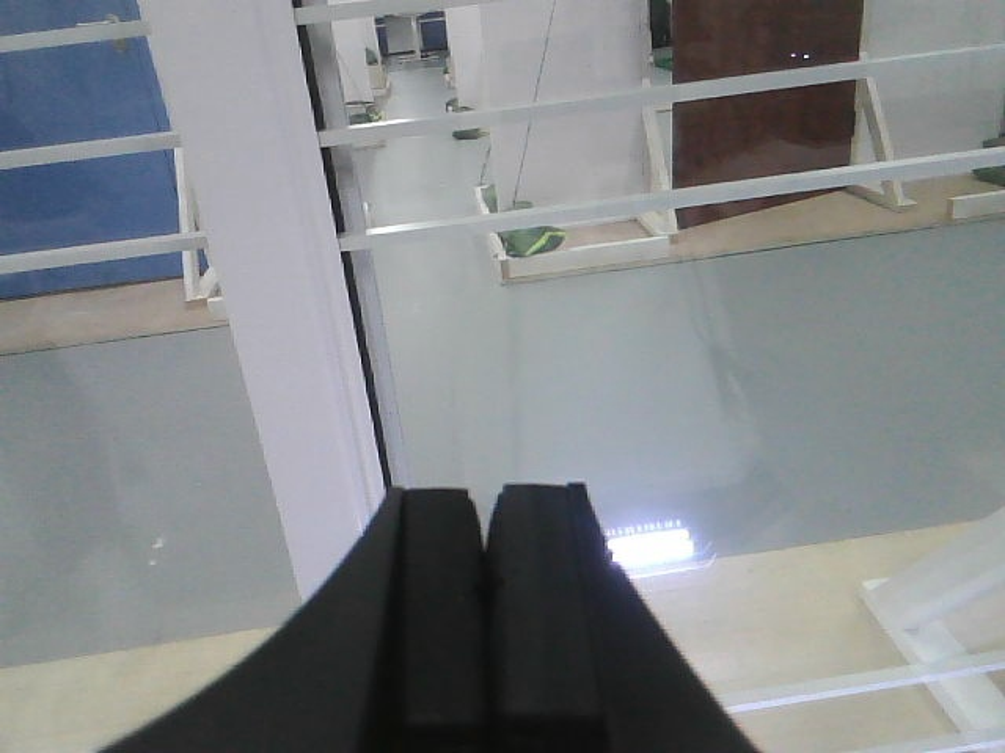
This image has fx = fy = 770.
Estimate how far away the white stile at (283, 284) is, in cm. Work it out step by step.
Physical span ~ 7.9 cm
Endpoints: (224, 299), (343, 270)
Span in pixels = sqrt((343 - 224)**2 + (299 - 270)**2) = 122 px
Distance = focal length * physical span / span in pixels = 770 * 7.9 / 122 = 49.9 cm
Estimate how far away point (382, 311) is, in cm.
52.2
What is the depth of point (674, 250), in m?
0.524
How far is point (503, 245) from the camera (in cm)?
51.4
